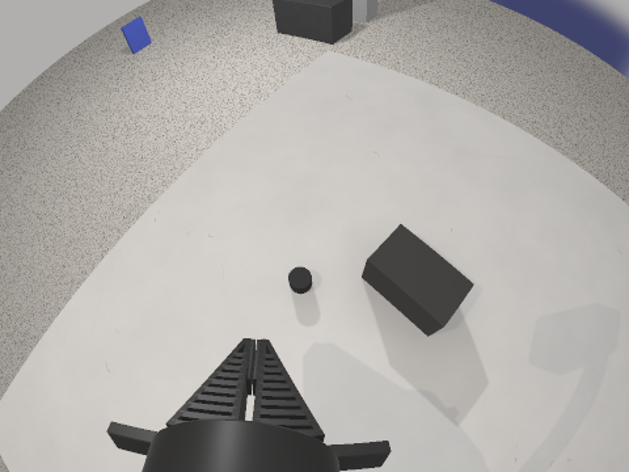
Distance from camera to the spot at column 12, row 365: does it exceed 500 millimeters? Reply YES or NO.
YES
I need the actual distance from the spot at column 72, row 329 to the cap located at column 300, row 279, not the on-screen one.
roughly 203 millimeters
The cap located at column 300, row 279 — depth?
roughly 209 millimeters
Is the distance from the camera to the spot at column 275, row 54 greater than the distance to the block located at column 416, row 281? Reply YES or NO.
YES
Work out how far the spot at column 290, row 64 is from the camera's viewpoint.
roughly 1778 millimeters
Range to the spot at column 338, row 388?
roughly 184 millimeters
Measure how far the spot at column 338, row 388 and the block located at column 416, row 281 are from each other.
roughly 84 millimeters
Which is farther away in this picture, the spot at column 72, row 329 or the spot at column 146, row 104?
the spot at column 146, row 104
